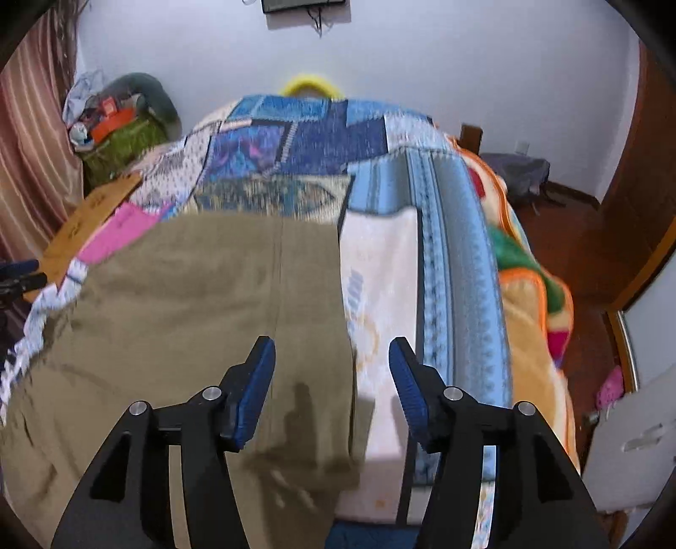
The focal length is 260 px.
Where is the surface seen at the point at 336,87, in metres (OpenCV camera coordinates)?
(0.038, -1.008, 1.087)

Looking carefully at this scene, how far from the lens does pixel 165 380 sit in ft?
0.558

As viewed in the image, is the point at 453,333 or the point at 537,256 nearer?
the point at 453,333

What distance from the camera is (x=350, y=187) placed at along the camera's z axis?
34.0cm

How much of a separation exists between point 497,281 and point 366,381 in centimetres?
16.6

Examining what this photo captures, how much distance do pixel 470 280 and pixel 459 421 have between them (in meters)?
0.206

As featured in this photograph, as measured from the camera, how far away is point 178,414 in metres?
0.065

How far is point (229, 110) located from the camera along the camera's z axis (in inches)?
22.22

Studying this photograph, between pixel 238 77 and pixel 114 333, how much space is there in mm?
1476

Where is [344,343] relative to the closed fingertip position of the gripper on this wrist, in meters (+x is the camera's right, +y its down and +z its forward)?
(0.011, 0.014, 0.076)

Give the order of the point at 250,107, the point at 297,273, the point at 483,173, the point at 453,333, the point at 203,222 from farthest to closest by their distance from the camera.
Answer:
1. the point at 250,107
2. the point at 483,173
3. the point at 203,222
4. the point at 297,273
5. the point at 453,333

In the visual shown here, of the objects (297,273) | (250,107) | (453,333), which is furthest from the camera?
(250,107)

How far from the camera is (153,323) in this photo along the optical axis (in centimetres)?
20.2

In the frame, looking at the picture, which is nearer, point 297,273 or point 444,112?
point 297,273

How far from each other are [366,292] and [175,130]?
1.793m

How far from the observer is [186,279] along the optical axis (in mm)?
228

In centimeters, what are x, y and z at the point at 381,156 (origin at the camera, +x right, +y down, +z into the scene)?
(8.3, -20.0, 37.8)

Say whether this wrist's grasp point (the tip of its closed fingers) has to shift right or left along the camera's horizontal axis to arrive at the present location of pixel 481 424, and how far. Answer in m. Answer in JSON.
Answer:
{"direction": "right", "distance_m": 0.046}

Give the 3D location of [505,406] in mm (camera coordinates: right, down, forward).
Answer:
(147, 105, 161)

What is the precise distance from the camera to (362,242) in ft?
0.936

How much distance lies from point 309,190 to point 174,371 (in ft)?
0.868

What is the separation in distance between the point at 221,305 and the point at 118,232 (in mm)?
409

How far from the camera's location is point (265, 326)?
207 millimetres

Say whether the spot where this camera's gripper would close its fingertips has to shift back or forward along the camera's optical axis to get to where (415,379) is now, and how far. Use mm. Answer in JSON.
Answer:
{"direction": "back", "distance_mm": 45}

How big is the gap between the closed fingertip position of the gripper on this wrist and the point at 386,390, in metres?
0.093

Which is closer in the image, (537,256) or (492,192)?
(492,192)

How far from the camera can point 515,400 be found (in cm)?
16.2
